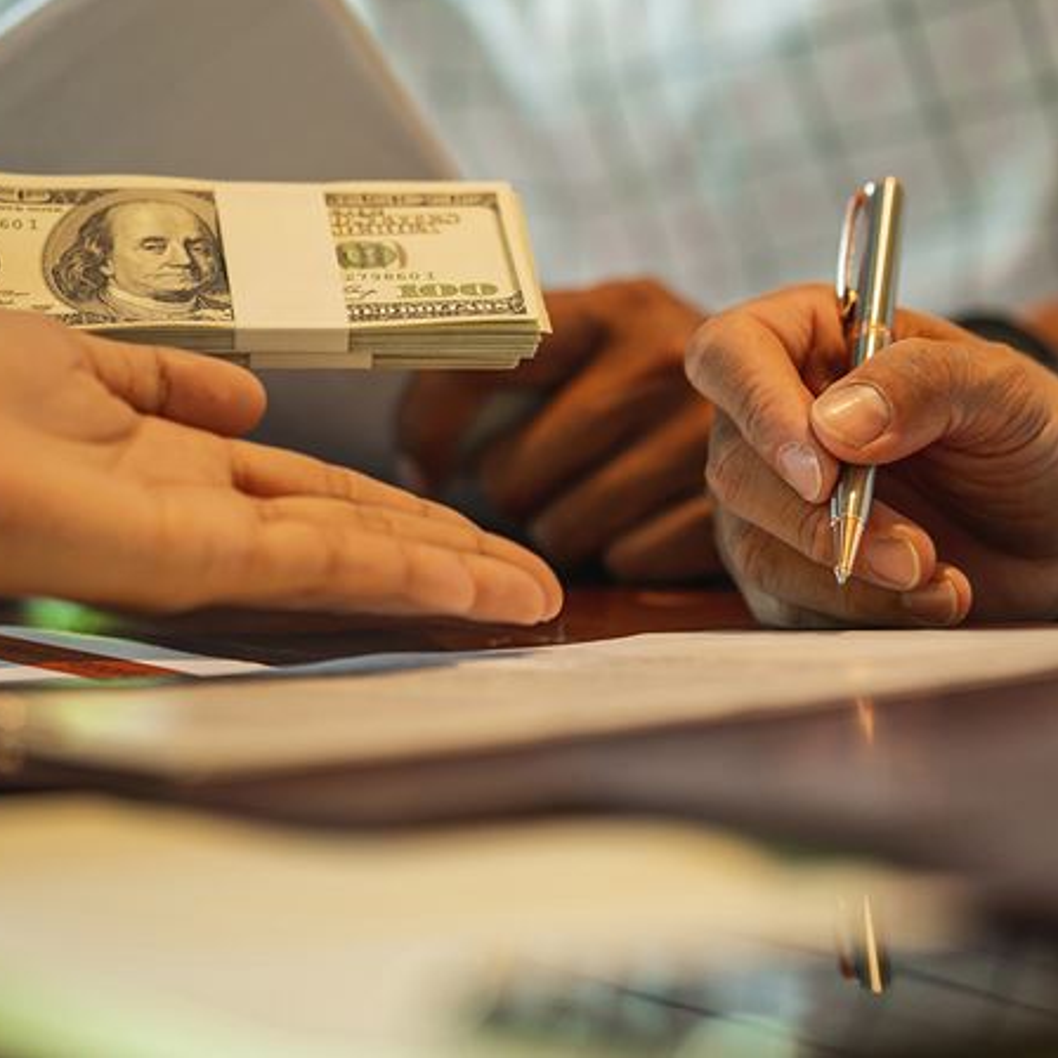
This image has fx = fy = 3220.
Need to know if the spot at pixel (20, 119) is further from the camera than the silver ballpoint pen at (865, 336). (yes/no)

Yes.

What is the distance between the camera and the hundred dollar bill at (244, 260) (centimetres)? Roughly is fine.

76 cm.

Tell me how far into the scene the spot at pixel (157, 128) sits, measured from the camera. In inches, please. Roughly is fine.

34 in.

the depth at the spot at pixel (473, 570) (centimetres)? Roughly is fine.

61 cm.

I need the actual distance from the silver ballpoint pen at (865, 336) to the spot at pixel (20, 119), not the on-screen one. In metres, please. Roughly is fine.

0.24 m.

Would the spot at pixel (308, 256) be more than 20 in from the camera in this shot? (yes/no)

Yes.

